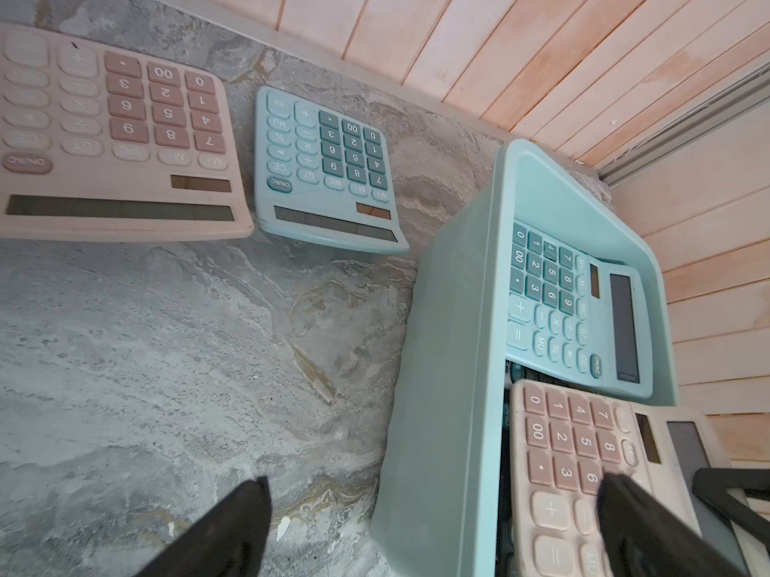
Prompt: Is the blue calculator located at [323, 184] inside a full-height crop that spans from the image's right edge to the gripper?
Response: no

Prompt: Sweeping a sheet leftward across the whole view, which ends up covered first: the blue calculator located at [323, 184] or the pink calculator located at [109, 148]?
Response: the blue calculator

